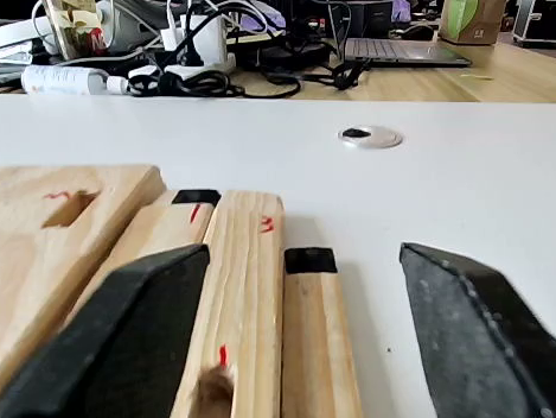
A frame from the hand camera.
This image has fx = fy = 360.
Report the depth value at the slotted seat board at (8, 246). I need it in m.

0.157 m

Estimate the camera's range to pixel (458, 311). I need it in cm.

6.6 cm

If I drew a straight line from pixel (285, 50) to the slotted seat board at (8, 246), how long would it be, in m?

0.638 m

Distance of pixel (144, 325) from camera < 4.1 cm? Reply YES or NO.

NO

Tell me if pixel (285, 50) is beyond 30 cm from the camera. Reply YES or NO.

YES

